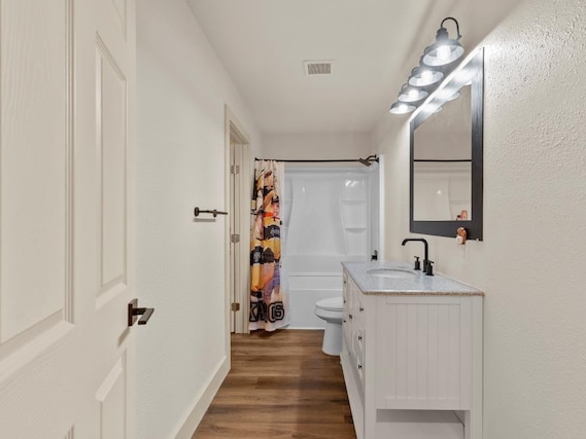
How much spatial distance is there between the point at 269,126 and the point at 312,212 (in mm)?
1243

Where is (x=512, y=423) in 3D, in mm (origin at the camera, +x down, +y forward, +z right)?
(747, 1162, 804)

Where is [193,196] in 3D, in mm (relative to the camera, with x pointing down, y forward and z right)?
(-123, 1810, -543)

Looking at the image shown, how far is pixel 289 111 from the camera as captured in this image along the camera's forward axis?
3.22 metres

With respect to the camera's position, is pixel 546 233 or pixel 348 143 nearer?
pixel 546 233

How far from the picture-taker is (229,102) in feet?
8.12

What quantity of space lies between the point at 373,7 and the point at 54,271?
1.82 metres

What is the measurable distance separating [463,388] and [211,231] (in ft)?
5.24

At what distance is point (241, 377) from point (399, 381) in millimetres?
1394

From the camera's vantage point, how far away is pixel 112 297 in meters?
0.81

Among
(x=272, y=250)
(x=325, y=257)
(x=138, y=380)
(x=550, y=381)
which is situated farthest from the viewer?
(x=325, y=257)

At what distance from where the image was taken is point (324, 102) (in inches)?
117

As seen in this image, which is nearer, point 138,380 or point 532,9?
point 532,9

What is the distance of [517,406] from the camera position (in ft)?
3.70

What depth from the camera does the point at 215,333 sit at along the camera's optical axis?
224 cm

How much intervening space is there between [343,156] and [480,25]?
8.47 ft

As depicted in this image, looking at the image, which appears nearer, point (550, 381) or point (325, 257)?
point (550, 381)

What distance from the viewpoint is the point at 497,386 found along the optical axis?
126 centimetres

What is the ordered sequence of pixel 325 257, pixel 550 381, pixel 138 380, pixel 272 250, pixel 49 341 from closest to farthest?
pixel 49 341, pixel 550 381, pixel 138 380, pixel 272 250, pixel 325 257

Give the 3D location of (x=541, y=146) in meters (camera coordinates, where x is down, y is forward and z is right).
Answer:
(-0.23, 1.01, 0.80)

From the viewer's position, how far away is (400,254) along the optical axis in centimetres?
271

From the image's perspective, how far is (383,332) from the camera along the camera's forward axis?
1.43 metres

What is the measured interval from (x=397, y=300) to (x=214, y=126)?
1549 millimetres
